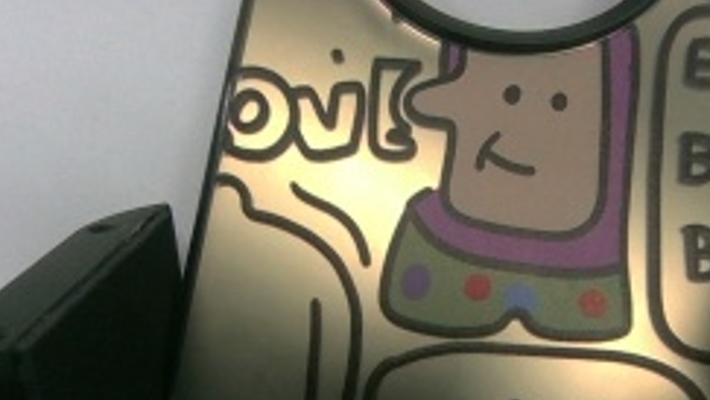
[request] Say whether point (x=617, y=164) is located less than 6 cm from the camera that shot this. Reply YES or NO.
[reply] NO
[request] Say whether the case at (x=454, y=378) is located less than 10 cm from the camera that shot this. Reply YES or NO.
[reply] YES
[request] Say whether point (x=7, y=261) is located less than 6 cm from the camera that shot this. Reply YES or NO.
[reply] NO
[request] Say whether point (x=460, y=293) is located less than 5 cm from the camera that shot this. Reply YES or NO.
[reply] NO
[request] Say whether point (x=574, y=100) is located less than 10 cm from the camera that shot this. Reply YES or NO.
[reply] YES
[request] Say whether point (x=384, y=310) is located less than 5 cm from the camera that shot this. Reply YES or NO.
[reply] NO
